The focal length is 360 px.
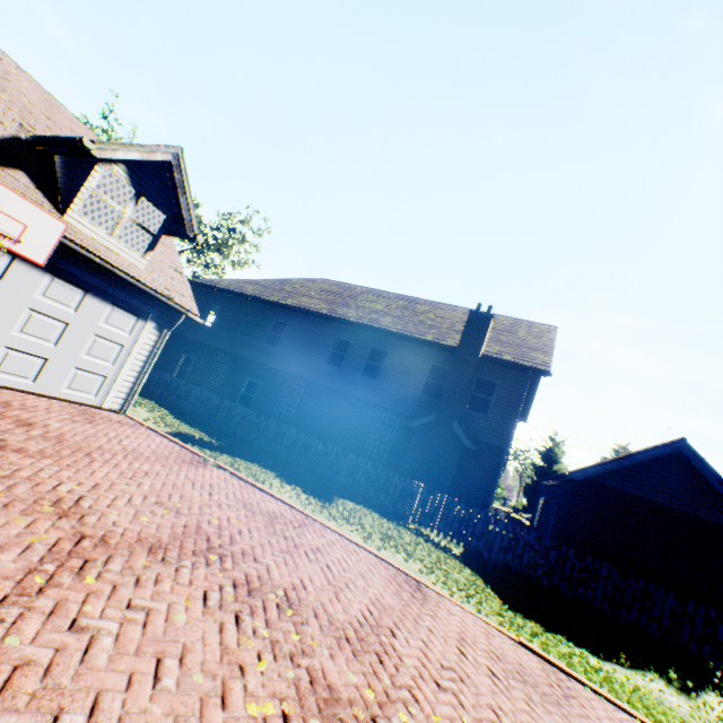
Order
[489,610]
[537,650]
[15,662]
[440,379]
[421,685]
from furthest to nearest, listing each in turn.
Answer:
[440,379]
[489,610]
[537,650]
[421,685]
[15,662]

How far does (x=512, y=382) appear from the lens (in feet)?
48.6

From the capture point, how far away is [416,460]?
14.5 metres

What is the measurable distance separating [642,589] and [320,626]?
9.72 metres

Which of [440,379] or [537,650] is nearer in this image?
[537,650]

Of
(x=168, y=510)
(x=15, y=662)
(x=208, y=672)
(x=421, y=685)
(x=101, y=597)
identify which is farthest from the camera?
(x=168, y=510)

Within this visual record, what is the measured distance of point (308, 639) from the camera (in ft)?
12.4

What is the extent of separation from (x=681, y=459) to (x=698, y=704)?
7.25 m

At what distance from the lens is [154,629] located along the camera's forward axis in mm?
2992

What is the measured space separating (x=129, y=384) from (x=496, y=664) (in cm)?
1067

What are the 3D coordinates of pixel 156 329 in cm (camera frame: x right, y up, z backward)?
(-602, 95, -1062)

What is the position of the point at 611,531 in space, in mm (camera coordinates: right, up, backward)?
(8474, -5758, -12242)

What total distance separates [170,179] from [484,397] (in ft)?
43.4

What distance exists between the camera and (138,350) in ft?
33.8

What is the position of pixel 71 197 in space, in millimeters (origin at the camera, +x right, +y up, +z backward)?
(-6694, 3797, -8352)

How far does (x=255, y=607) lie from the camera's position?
3.92 m

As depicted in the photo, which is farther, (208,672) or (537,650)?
(537,650)

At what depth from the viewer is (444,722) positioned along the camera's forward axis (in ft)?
11.3

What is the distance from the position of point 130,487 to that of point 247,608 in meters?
3.01

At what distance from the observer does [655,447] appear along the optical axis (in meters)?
12.1

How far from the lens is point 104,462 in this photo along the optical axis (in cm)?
614

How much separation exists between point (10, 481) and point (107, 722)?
347 cm
